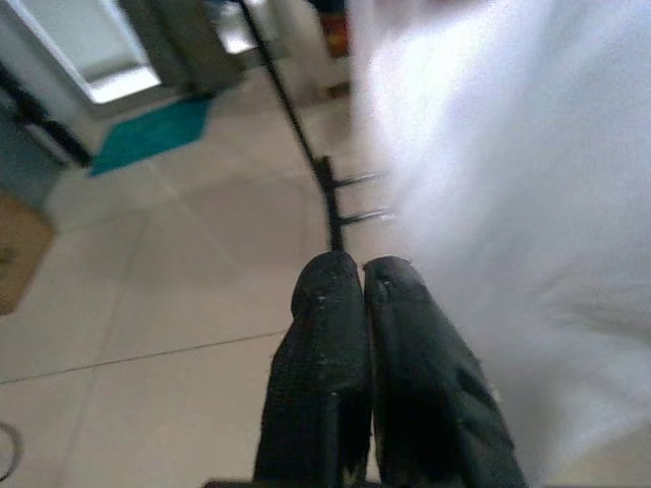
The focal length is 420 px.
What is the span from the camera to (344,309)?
0.219 feet

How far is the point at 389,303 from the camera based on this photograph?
7.1 cm

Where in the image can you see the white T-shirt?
[509,203]

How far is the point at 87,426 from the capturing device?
0.884 metres

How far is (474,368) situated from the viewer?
6.3cm

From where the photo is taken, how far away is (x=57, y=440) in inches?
34.89

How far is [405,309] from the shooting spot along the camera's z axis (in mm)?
69

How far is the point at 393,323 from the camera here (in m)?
0.068

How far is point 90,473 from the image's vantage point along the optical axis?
0.836 meters
